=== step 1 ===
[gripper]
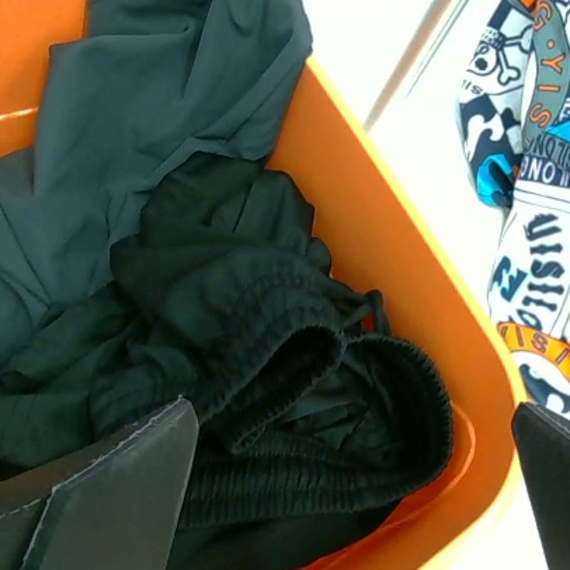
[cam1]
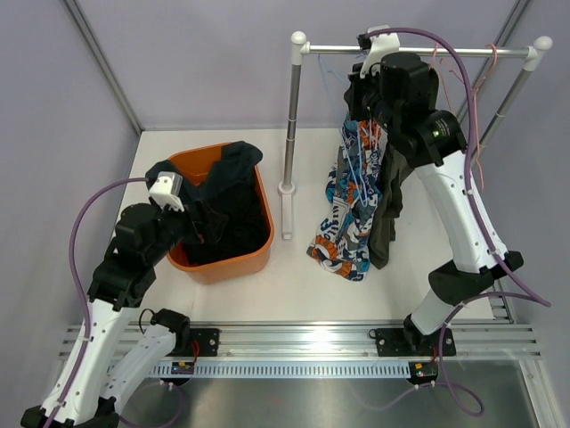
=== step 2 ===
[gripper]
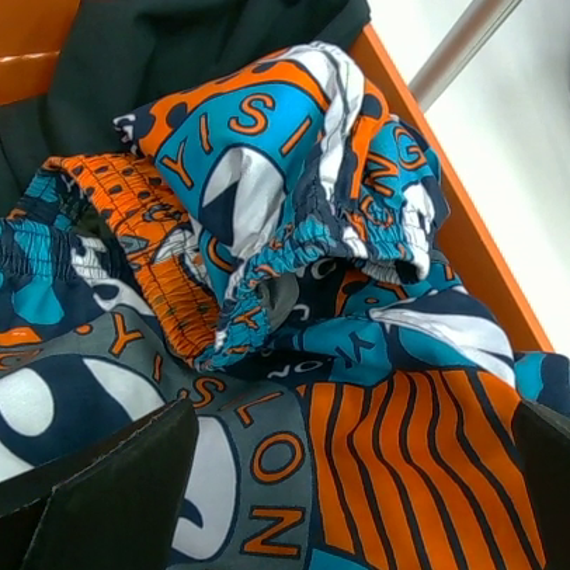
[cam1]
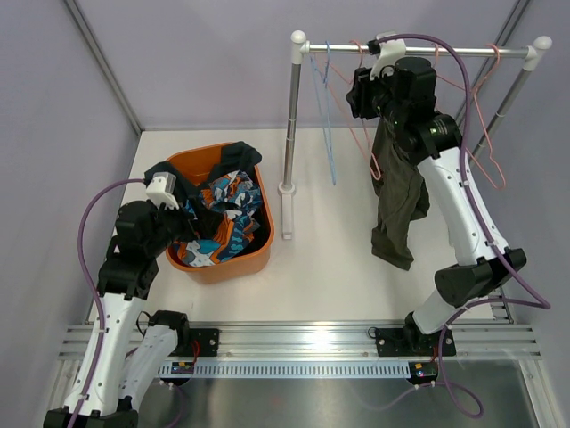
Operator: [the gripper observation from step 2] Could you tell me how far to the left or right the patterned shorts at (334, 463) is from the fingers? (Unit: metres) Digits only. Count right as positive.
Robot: -0.008
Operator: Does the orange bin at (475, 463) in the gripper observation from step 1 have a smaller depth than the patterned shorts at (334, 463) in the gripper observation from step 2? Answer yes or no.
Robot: no
